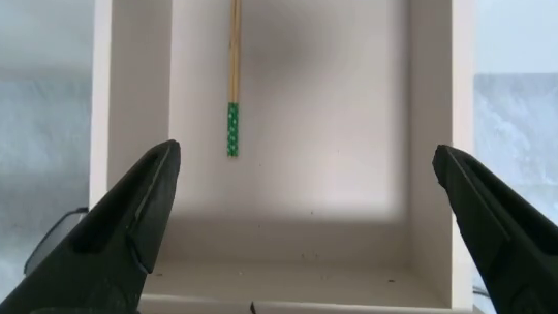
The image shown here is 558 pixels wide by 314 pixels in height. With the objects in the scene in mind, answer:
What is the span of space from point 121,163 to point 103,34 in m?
0.13

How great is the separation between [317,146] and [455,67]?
193 millimetres

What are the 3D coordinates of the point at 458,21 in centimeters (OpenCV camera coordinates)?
(17.3, -13.1, 32.3)

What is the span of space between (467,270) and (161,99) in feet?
1.33

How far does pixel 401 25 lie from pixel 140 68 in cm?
33.7

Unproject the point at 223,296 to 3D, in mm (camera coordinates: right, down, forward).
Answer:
(-52, 132, 314)

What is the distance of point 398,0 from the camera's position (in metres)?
0.45

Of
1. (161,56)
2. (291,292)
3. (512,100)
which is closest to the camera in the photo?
(291,292)

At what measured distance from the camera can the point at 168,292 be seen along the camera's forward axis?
1.056ft

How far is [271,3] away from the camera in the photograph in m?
0.47

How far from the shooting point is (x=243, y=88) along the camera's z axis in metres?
0.47

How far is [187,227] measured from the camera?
467 mm

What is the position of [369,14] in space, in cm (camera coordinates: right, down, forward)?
(12.2, -19.0, 45.2)

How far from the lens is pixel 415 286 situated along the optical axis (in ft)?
1.13

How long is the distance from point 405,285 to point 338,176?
0.521ft

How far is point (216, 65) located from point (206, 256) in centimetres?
26.5

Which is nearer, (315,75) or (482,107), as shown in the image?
(315,75)

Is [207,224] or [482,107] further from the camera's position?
[482,107]

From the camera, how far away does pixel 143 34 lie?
0.41m

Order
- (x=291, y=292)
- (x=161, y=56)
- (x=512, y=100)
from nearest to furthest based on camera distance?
1. (x=291, y=292)
2. (x=161, y=56)
3. (x=512, y=100)

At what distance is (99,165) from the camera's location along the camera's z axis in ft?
1.12

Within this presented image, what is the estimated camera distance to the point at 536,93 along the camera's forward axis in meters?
0.72

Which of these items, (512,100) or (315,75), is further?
(512,100)
